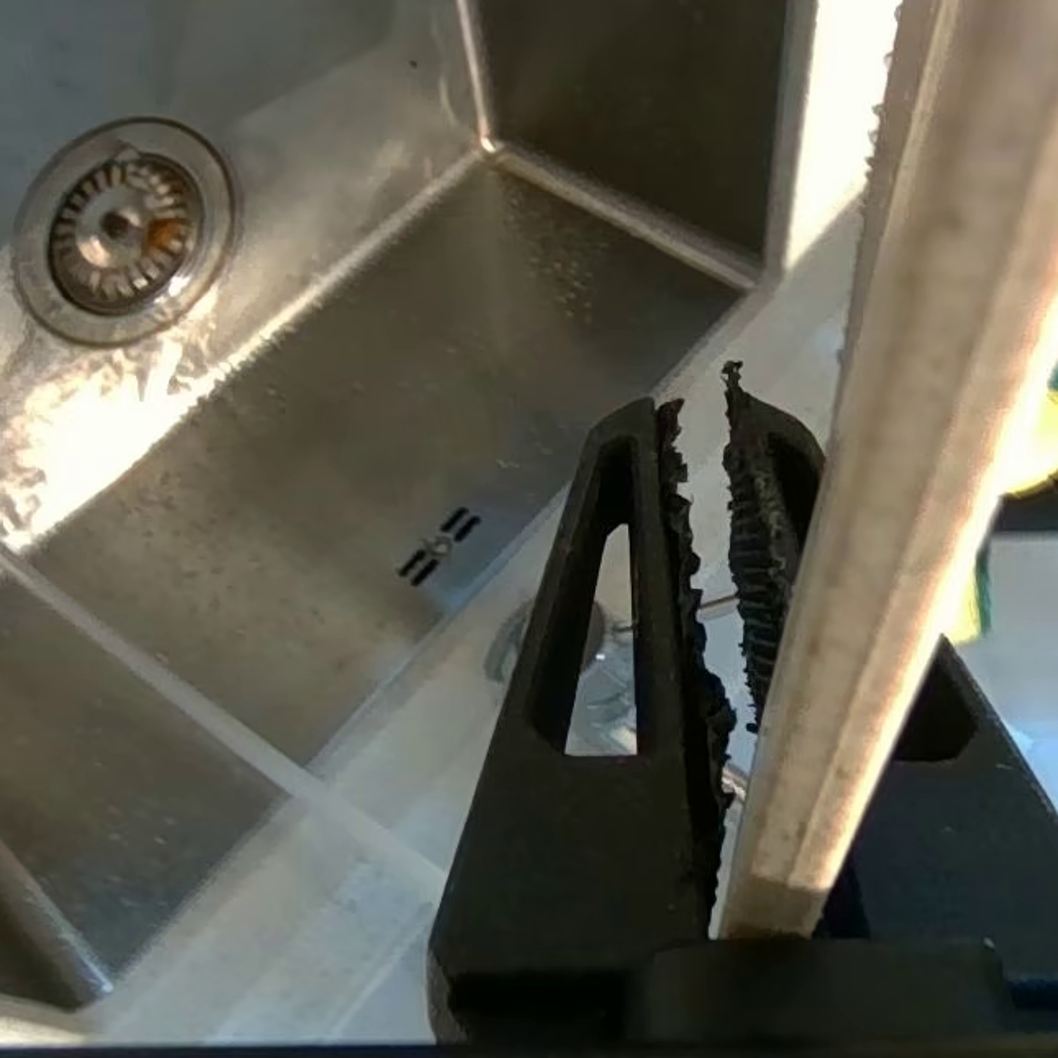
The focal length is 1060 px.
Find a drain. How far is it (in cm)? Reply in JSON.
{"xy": [130, 202], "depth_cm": 49.9}
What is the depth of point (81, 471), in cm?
54.6
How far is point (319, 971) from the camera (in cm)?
51.8
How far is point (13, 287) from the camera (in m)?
0.472
